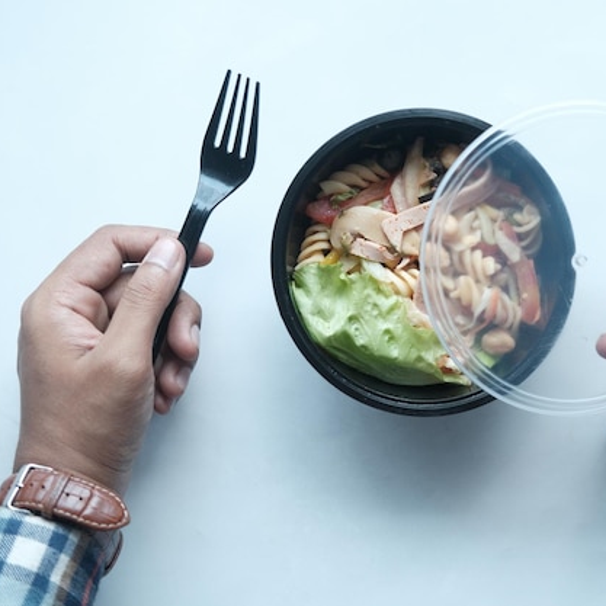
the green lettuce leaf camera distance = 71.3 cm
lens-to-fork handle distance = 72.3 cm
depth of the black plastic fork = 73.8 cm
